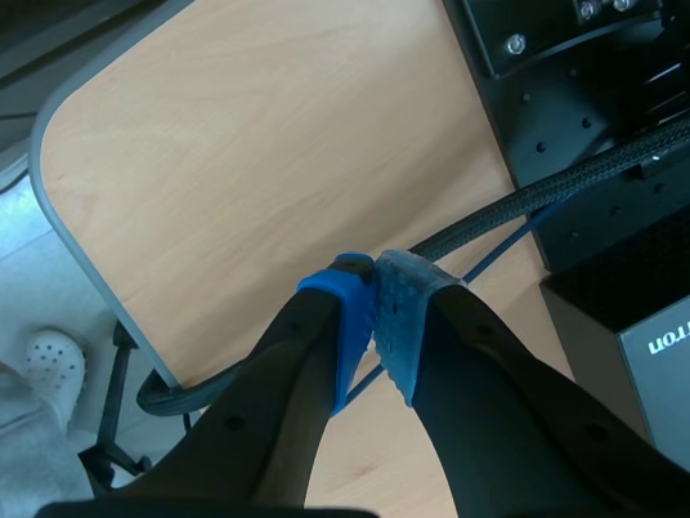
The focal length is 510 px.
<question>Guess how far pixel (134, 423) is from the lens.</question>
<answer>43 in from the camera.</answer>
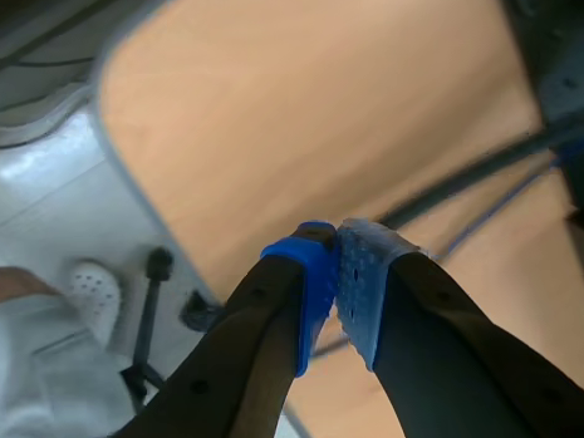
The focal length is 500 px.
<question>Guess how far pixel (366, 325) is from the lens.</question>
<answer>5 in from the camera.</answer>
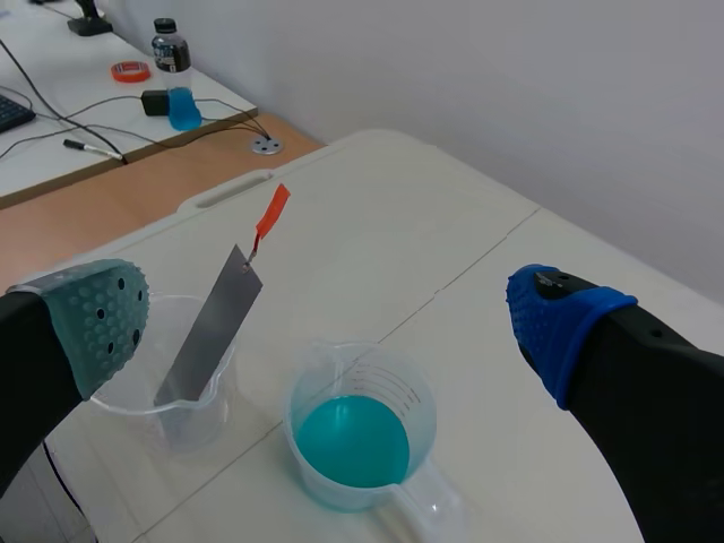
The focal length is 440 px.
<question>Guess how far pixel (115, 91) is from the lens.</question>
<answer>42 in from the camera.</answer>
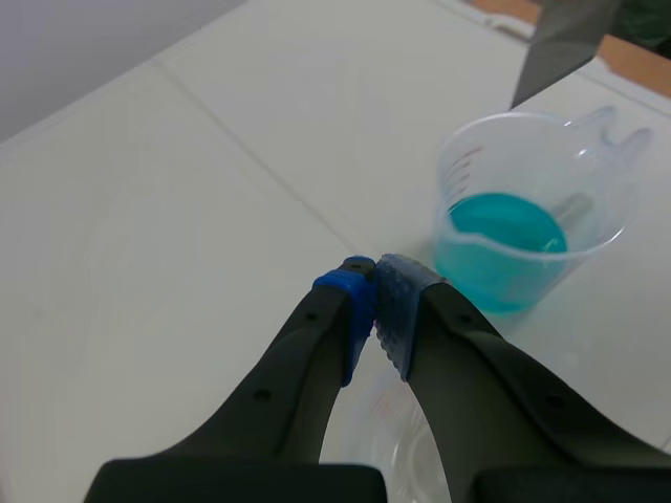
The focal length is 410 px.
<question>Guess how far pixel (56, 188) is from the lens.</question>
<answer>14 in from the camera.</answer>
